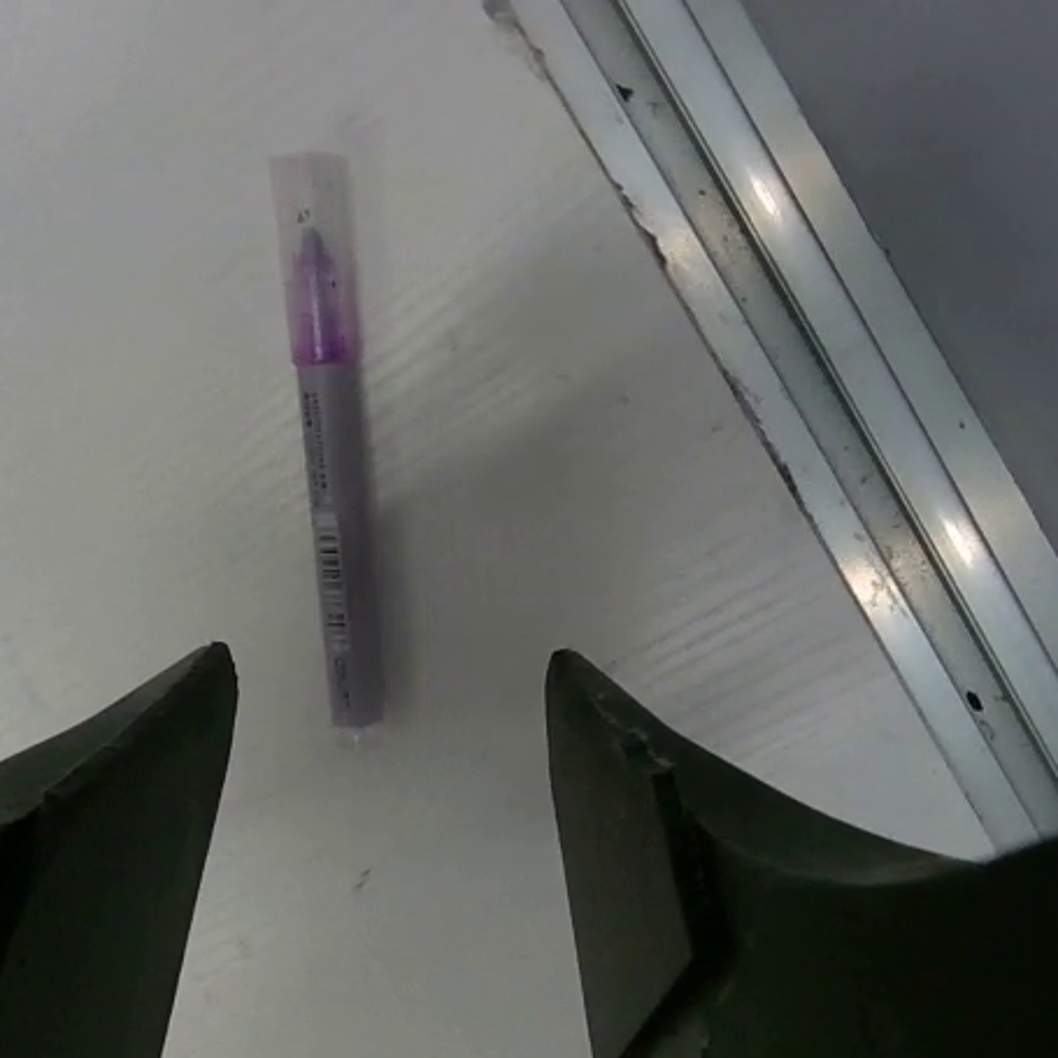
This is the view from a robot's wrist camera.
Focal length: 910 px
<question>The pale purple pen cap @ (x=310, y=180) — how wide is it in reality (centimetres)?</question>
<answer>1.4</answer>
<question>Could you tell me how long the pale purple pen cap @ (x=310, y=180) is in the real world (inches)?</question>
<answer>1.6</answer>
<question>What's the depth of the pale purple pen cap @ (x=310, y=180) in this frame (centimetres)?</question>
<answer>17.6</answer>
